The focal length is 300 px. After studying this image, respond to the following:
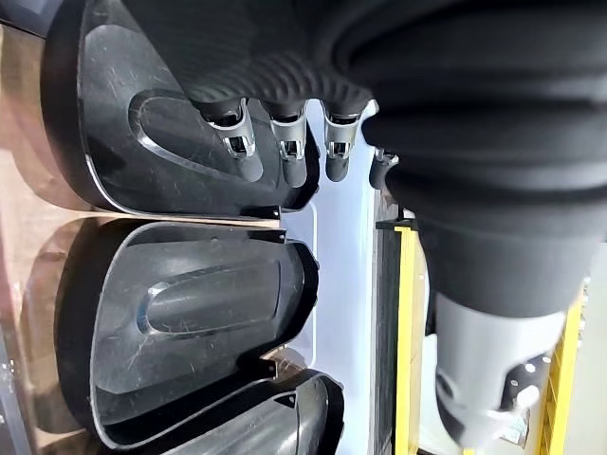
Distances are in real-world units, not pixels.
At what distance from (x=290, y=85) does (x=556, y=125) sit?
0.206 feet

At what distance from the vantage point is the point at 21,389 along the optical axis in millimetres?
210

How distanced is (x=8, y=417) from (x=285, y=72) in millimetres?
309

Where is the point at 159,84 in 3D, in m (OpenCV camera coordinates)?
(-0.131, -0.140, 0.260)

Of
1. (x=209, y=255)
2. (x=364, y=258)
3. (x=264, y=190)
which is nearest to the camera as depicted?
(x=209, y=255)

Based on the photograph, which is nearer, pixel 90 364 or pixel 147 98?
pixel 90 364

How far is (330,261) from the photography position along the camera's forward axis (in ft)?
1.551

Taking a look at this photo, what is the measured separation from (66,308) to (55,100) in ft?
0.456

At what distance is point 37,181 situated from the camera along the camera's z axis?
0.203 meters

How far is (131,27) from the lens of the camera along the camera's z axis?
0.769 ft

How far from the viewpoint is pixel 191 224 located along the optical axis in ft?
0.902

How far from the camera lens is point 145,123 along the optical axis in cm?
25.5

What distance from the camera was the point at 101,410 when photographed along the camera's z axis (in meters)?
0.238

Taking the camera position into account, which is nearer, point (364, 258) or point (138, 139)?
point (138, 139)

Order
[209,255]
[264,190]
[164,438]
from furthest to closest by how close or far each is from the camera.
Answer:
[264,190] → [209,255] → [164,438]

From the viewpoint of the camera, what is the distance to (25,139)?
0.640 ft

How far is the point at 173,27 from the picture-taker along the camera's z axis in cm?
6.8

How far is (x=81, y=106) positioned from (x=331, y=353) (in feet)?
1.376

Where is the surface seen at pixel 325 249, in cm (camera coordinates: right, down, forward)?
(2.5, 0.8, 47.6)

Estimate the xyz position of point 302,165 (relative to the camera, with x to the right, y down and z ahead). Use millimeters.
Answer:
(-5, -48, 180)

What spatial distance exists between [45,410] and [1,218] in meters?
0.143

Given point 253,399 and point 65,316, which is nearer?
point 65,316

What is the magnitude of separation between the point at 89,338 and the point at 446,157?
0.232 meters
